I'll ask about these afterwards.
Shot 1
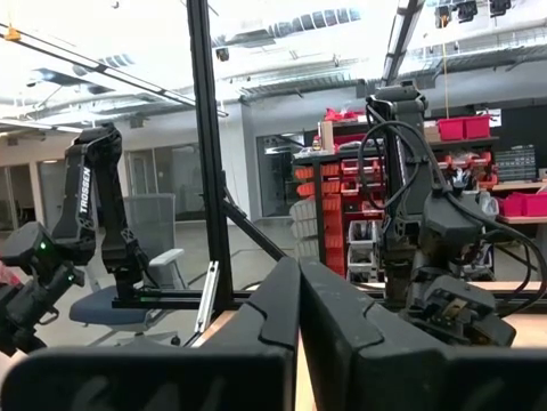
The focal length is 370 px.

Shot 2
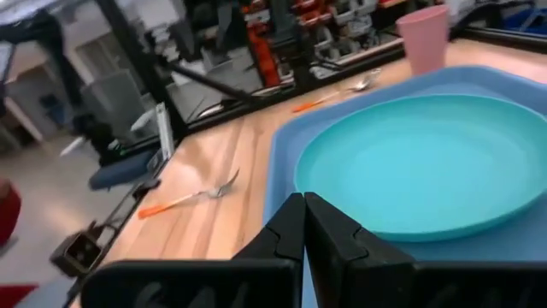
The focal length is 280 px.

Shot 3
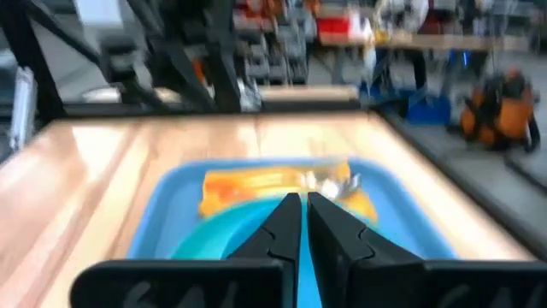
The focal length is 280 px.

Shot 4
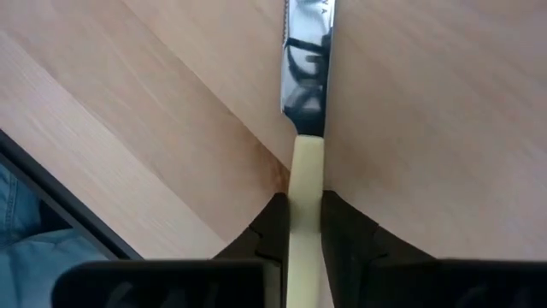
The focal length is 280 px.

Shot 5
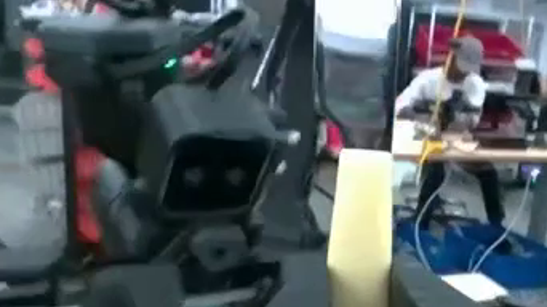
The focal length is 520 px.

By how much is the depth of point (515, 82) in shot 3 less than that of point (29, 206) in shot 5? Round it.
0.7 meters.
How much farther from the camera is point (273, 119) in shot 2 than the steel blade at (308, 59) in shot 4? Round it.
0.5 meters.
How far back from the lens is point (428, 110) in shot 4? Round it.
0.1 meters.
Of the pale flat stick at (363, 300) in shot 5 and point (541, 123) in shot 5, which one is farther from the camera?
Point (541, 123) in shot 5.
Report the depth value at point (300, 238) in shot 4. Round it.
0.1 meters.
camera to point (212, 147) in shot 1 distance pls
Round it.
0.8 meters.
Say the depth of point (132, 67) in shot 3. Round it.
0.3 meters.
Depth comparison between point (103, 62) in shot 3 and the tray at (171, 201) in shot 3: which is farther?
The tray at (171, 201) in shot 3.
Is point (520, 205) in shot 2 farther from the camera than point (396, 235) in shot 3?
No.
